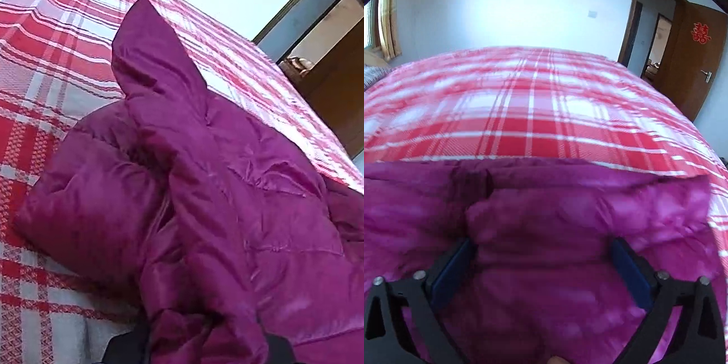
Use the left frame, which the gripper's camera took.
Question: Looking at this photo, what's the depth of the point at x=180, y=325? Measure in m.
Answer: around 0.091 metres

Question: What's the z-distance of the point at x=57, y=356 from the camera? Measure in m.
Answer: around 0.092 metres

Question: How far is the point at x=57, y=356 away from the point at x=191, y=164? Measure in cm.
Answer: around 7.8 centimetres

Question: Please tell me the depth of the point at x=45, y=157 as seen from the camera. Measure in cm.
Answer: around 15.6 centimetres

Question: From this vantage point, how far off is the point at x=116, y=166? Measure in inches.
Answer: around 5.0 inches

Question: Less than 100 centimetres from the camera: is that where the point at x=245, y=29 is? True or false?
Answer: false

